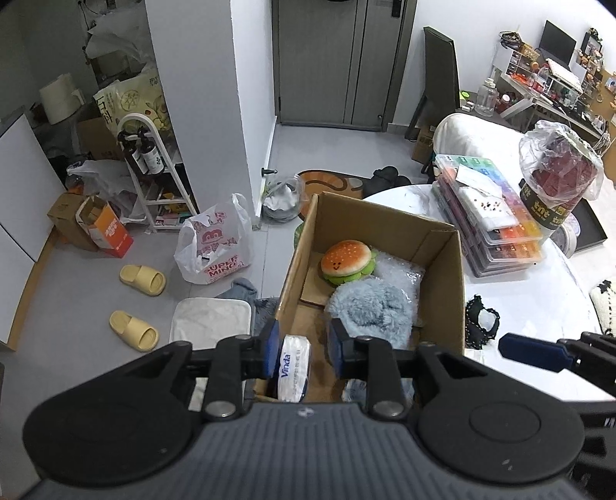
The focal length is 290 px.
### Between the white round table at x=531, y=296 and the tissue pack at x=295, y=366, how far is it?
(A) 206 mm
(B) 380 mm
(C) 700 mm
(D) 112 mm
B

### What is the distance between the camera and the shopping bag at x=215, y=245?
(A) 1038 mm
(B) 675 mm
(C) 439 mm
A

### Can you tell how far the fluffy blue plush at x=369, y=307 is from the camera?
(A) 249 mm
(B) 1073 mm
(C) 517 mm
A

